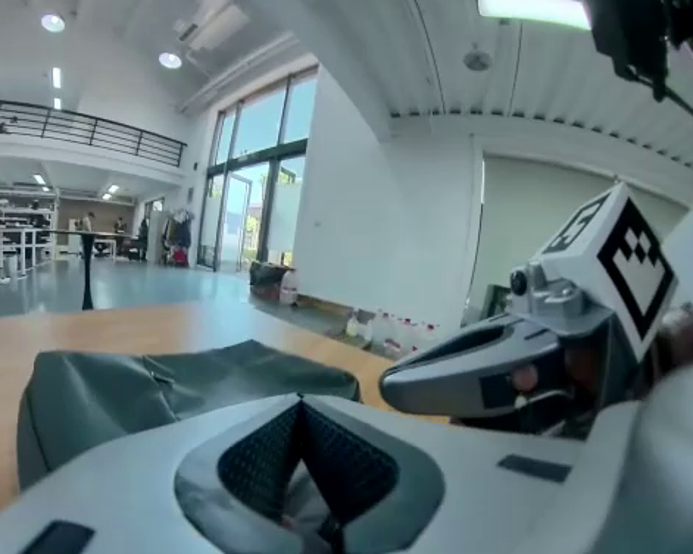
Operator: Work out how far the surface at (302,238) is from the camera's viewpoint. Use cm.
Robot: 316.5 centimetres
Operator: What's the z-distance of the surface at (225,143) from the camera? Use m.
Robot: 4.270 metres
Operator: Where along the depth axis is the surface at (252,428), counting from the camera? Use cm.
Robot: 6.8 centimetres
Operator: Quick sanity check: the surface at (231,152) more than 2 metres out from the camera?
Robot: yes
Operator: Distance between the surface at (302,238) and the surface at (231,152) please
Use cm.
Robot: 306.2 centimetres
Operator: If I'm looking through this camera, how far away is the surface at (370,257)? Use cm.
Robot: 281.6 centimetres
